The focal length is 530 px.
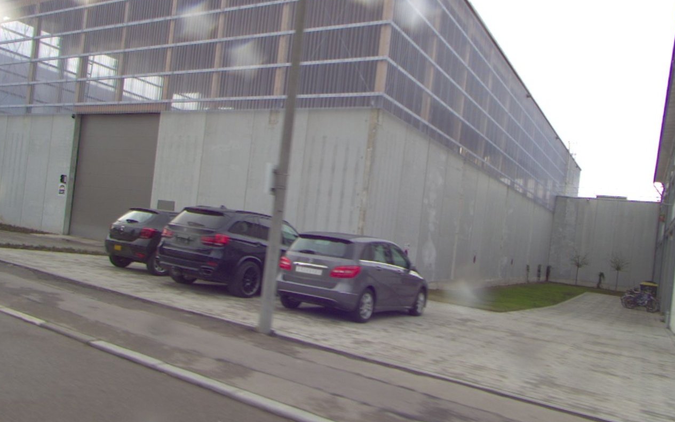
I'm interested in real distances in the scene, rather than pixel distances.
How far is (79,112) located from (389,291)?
22930 mm

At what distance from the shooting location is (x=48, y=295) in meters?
7.89

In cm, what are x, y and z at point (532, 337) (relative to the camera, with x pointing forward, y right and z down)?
(1053, 396, 247)

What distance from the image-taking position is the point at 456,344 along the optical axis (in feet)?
27.3

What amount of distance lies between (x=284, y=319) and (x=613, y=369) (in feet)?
17.1

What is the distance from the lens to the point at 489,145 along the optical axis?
2933cm

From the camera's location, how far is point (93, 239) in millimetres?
26231

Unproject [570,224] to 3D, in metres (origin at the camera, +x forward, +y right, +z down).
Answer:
(49.81, 22.26, 1.30)

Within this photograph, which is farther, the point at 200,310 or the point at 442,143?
the point at 442,143

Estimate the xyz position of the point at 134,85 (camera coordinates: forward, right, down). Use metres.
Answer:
(24.75, -9.33, -5.56)

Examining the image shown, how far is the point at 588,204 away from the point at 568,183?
505 centimetres

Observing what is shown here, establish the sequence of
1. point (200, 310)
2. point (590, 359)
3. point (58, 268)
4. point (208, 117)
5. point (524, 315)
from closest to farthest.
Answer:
point (200, 310)
point (590, 359)
point (58, 268)
point (524, 315)
point (208, 117)

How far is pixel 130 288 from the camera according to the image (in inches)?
378

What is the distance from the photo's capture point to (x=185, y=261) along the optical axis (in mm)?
10245

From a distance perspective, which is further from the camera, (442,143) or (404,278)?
(442,143)

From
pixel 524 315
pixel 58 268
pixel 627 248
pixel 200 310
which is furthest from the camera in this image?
pixel 627 248

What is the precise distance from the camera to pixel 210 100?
2228 centimetres

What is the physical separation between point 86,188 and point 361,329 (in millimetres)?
22651

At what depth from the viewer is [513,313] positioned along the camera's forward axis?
15634mm

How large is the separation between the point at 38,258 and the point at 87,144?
16.4 meters

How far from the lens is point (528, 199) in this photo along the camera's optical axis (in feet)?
132

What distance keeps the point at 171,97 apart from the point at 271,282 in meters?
19.0

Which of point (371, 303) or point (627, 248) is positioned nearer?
point (371, 303)
